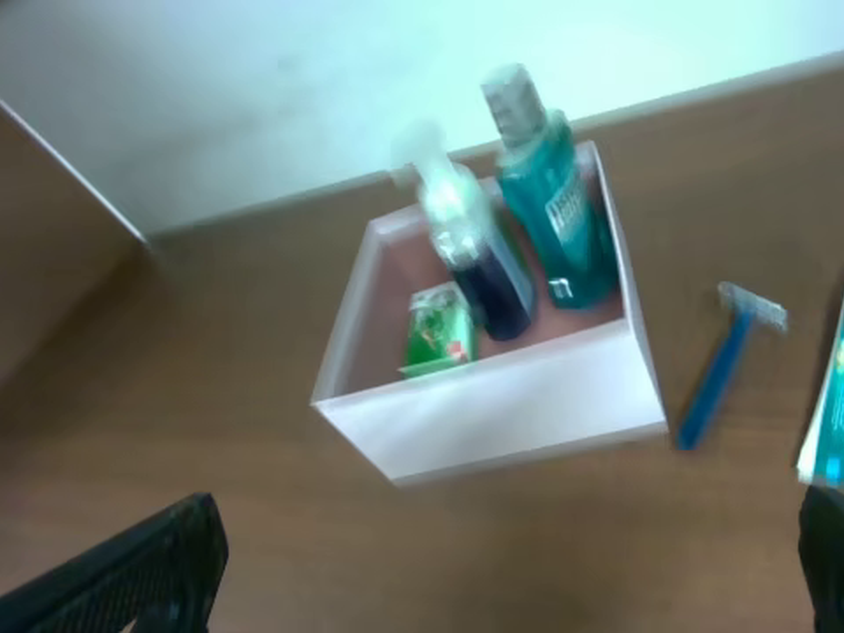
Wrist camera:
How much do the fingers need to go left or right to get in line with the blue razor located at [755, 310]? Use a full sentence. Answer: In the left-right direction, the blue razor located at [755, 310] is displaced from the claw by 166 millimetres to the right.
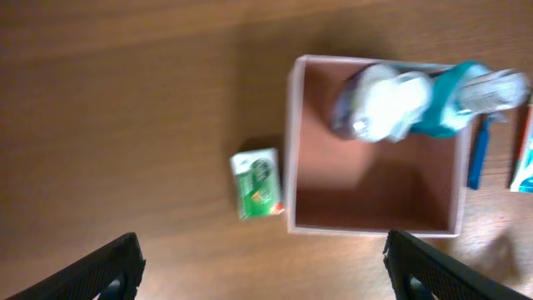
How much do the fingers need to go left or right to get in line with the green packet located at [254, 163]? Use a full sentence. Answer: In the left-right direction, the green packet located at [254, 163] is displaced from the claw by 18 millimetres to the left.
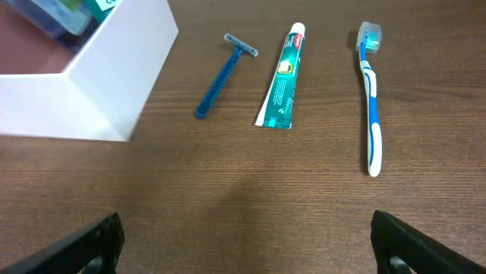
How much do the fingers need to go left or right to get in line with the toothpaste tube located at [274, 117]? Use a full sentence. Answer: In the left-right direction, the toothpaste tube located at [274, 117] is displaced from the claw by 31 millimetres to the right.
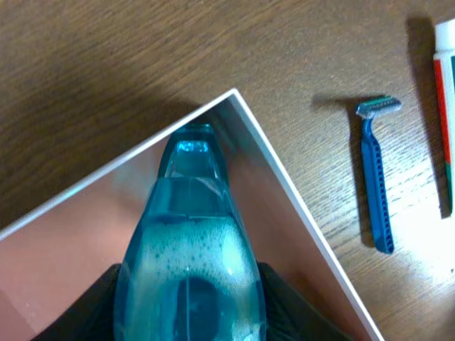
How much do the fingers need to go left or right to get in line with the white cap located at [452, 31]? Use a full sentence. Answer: In the left-right direction, the white cap located at [452, 31] is displaced from the claw by 168 millimetres to the right.
